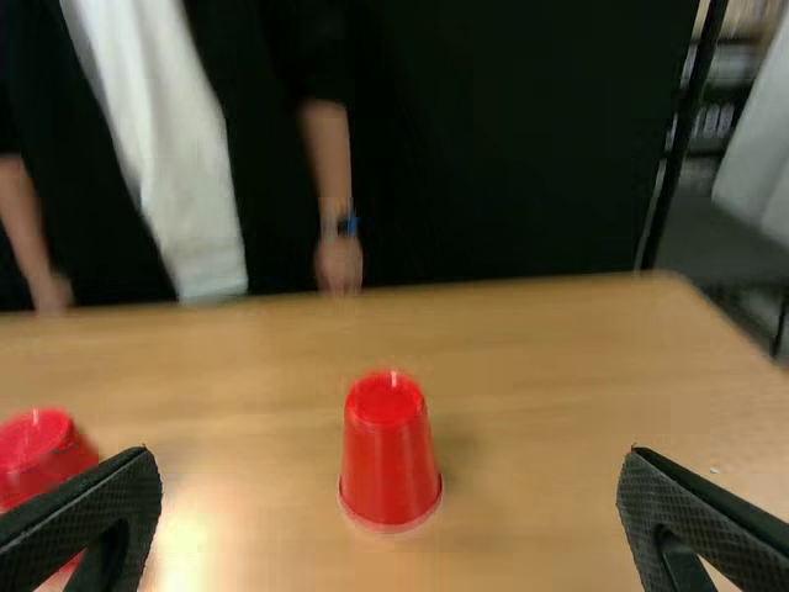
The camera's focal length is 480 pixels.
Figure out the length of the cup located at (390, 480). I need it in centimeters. ~13.7 cm
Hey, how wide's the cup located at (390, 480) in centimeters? ~7.3 cm
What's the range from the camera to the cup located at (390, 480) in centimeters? ~38.0 cm
